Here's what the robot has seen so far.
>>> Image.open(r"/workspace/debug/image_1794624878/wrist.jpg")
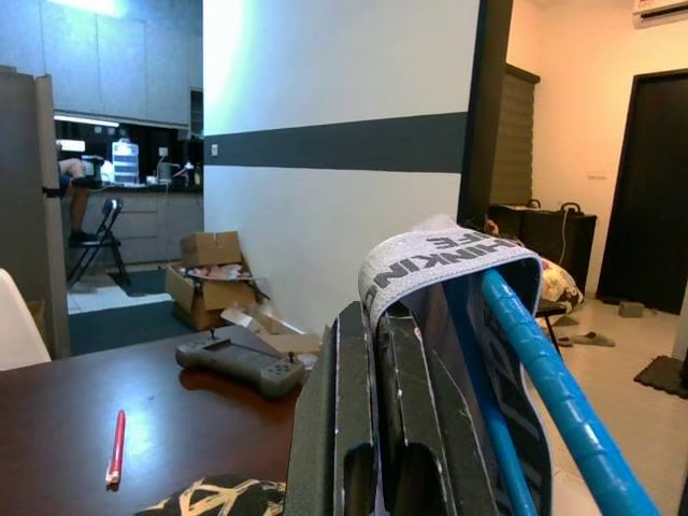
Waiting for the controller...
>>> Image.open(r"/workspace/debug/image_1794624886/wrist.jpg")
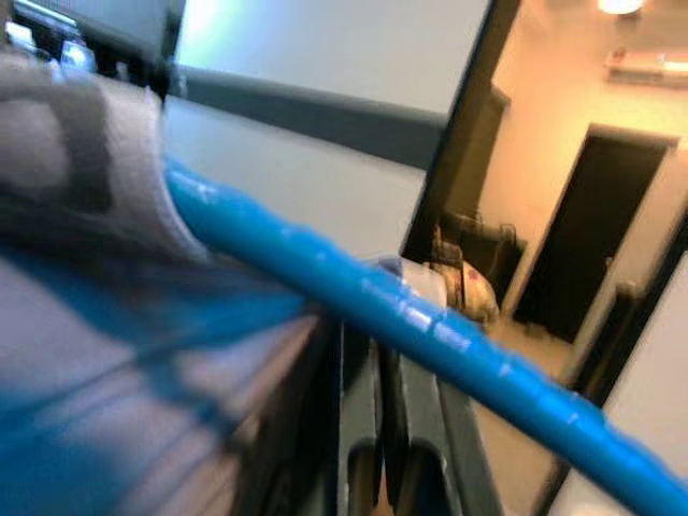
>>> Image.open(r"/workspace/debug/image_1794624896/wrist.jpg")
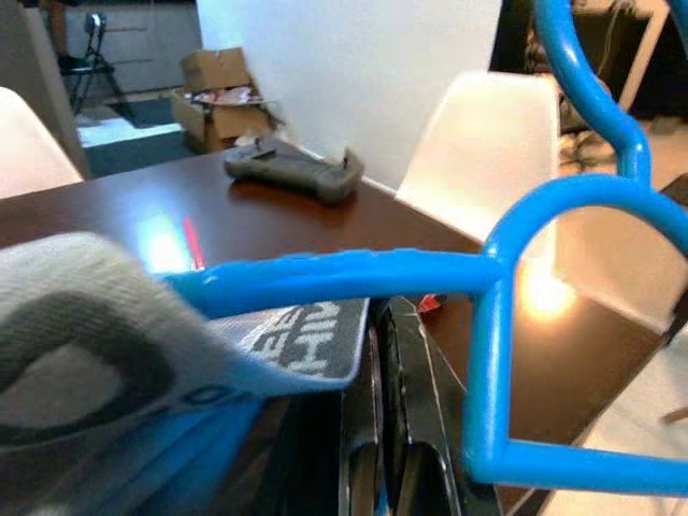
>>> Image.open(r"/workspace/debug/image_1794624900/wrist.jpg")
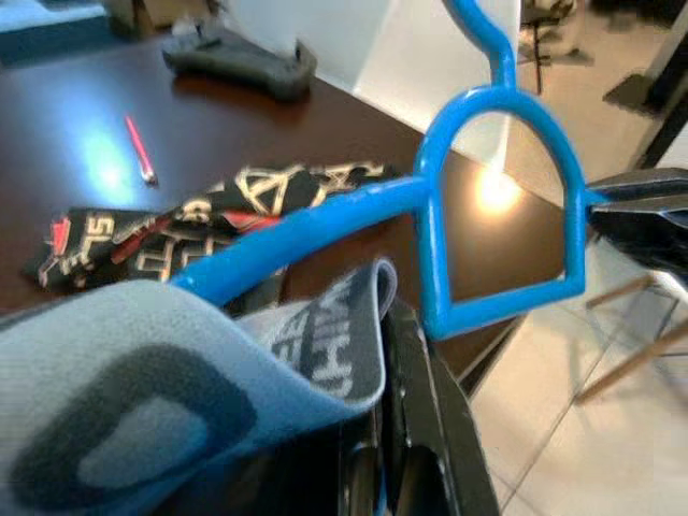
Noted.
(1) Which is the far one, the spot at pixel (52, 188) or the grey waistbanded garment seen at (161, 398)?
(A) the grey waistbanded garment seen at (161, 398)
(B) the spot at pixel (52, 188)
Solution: (B) the spot at pixel (52, 188)
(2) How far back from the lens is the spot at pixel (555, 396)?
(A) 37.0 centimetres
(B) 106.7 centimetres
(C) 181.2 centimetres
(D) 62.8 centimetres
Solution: (B) 106.7 centimetres
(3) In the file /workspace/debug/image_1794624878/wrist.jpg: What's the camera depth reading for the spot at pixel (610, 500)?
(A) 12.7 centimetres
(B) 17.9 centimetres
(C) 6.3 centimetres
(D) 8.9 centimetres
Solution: (C) 6.3 centimetres
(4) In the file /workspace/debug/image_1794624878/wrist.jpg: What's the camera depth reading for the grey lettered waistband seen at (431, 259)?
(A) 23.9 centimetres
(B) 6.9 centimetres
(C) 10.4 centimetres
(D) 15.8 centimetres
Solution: (C) 10.4 centimetres
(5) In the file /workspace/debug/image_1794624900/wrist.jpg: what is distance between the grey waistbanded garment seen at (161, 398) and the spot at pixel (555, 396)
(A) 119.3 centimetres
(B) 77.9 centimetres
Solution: (A) 119.3 centimetres
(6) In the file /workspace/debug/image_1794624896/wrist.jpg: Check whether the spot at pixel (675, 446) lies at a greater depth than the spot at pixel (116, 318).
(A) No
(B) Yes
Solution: (B) Yes
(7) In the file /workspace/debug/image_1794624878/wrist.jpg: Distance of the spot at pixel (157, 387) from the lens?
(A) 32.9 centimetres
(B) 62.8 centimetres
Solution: (B) 62.8 centimetres
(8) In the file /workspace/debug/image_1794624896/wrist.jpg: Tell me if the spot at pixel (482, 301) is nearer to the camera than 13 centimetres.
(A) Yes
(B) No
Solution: (A) Yes
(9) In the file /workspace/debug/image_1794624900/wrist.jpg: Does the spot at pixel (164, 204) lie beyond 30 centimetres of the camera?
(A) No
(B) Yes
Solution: (B) Yes
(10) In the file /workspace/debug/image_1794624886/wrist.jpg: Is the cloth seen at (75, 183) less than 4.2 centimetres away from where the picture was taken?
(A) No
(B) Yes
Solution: (A) No
